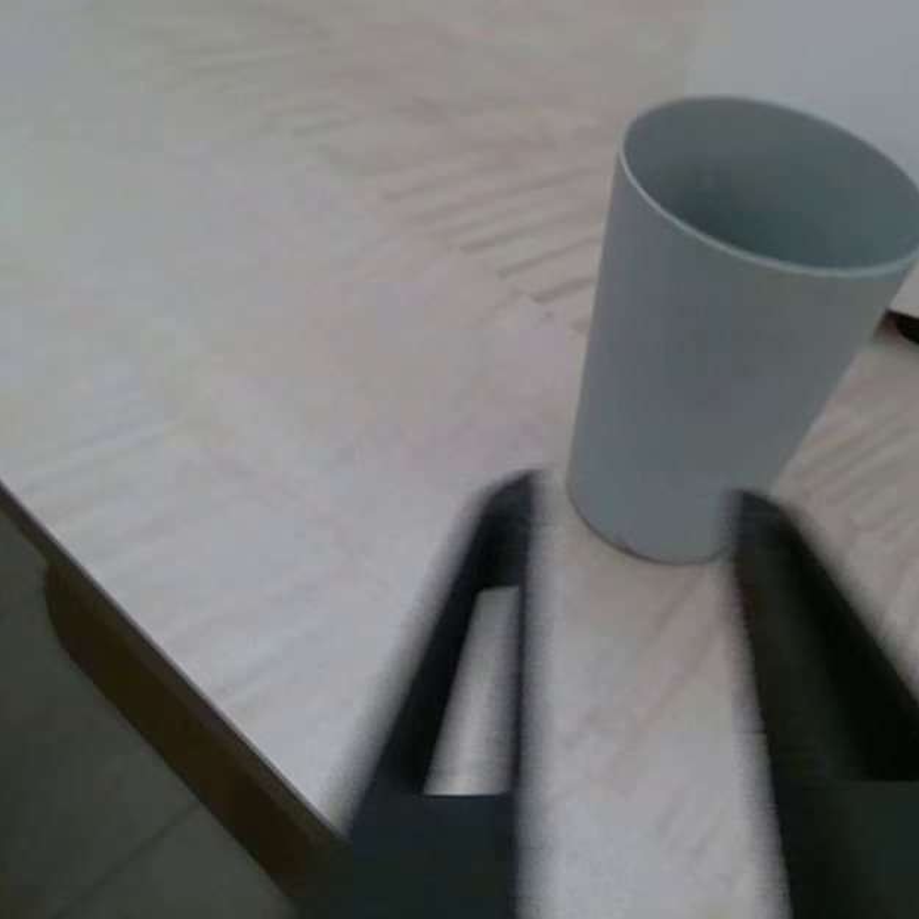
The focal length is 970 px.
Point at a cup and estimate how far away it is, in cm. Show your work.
Position in the image: (769, 217)
Edge pixels: (584, 519), (815, 118)
Size in the image = √((815 - 584)² + (519 - 118)²) = 463 px
Actual size ≈ 13.4 cm
Distance from the camera = focal length × actual size / size in the image = 970 × 13.4 / 463 = 28.1 cm
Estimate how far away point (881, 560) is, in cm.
32.7
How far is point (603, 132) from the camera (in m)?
0.494
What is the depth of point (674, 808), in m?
0.256
